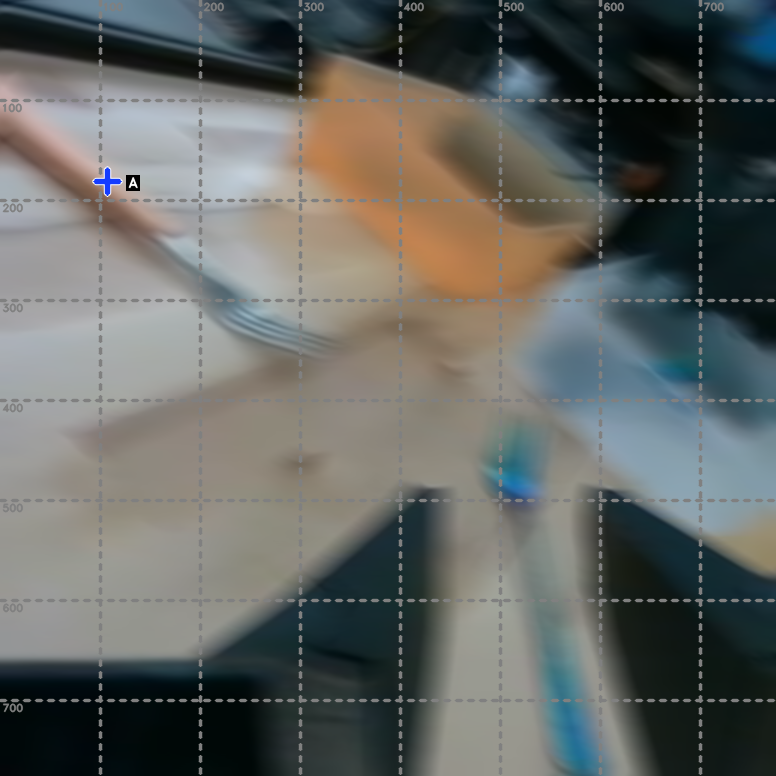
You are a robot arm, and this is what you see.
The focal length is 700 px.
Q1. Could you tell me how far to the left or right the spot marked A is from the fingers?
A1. Left 16.6 centimeters

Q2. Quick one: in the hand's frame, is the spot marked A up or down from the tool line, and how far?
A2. Up 3.9 centimeters

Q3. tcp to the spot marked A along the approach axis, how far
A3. About 22.5 centimeters

